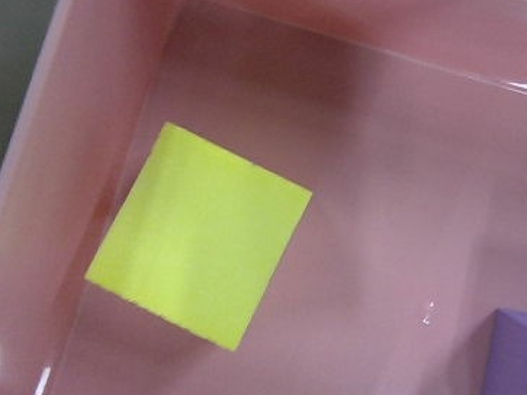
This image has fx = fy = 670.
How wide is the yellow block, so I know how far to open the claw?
6.0 cm
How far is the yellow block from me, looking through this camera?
25.0 cm
